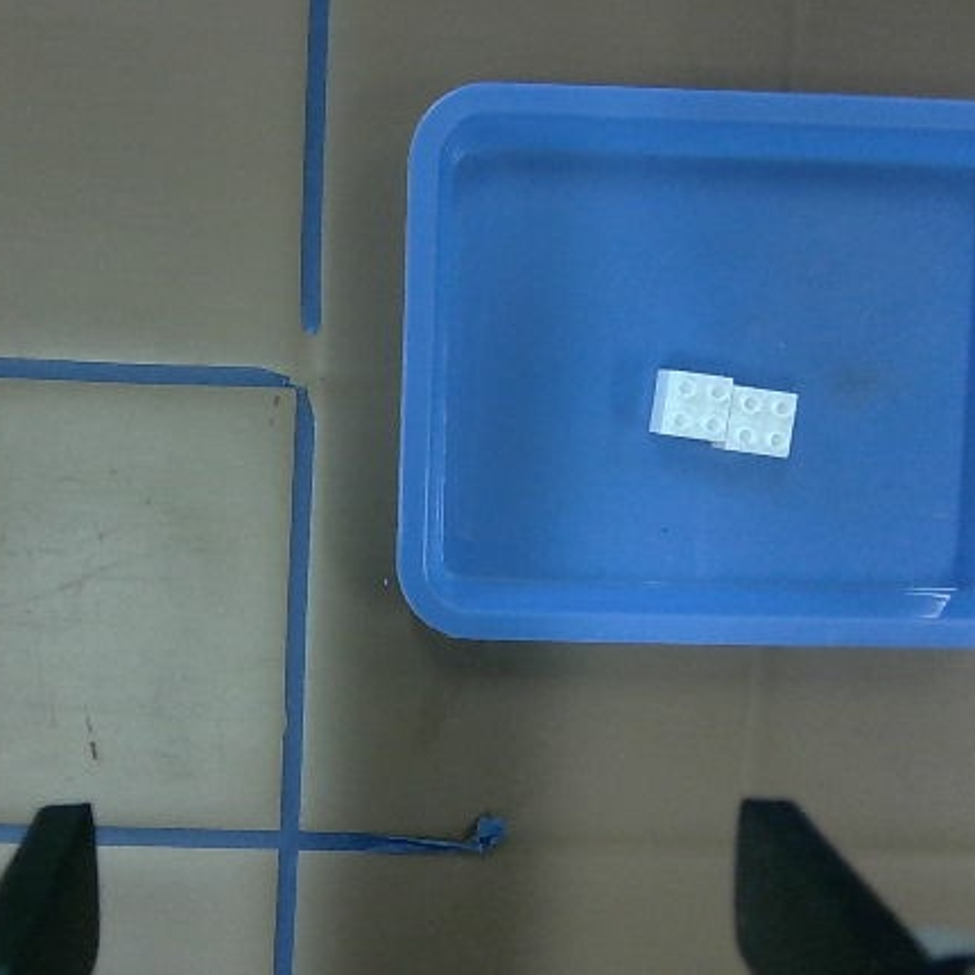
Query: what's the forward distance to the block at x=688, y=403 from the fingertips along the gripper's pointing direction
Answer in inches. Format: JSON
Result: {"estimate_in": 14.4}
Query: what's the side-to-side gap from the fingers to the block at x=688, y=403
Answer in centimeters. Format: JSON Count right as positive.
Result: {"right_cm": 15.7}
